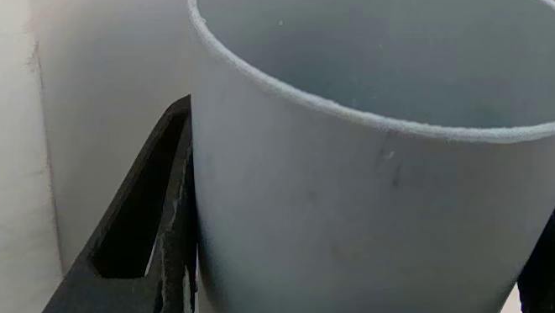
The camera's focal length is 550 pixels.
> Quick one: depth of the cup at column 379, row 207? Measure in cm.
About 7.5 centimetres.
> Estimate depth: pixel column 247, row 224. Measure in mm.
About 88 millimetres.
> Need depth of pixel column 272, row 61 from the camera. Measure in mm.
About 133 millimetres.
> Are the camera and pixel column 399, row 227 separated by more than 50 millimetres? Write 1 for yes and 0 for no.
1
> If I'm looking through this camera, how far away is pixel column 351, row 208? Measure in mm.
About 76 millimetres.
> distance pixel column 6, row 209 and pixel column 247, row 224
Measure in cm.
About 5.4 centimetres.
